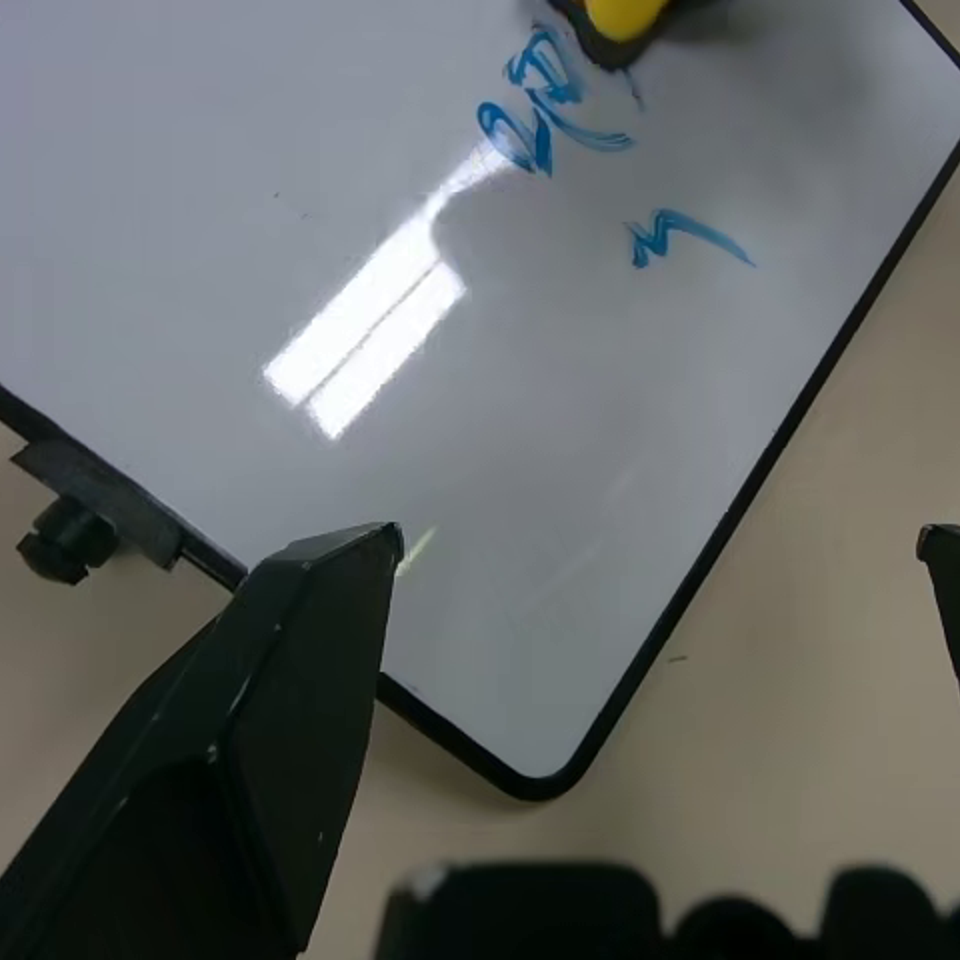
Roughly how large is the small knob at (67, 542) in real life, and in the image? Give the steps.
Actual span ~ 1.4 cm
Opposite edges: (37, 573), (95, 515)
Apparent span = sqrt((95 - 37)**2 + (573 - 515)**2) = 82 px
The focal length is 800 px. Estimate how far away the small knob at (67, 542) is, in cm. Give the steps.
Distance = focal length * actual span / apparent span = 800 * 1.4 / 82 = 13.7 cm
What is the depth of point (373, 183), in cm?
18.0
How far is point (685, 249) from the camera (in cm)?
21.2
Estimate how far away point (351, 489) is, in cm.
16.6
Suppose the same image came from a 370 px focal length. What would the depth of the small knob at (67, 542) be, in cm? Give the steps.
Distance = focal length * actual span / apparent span = 370 * 1.4 / 82 = 6.3 cm
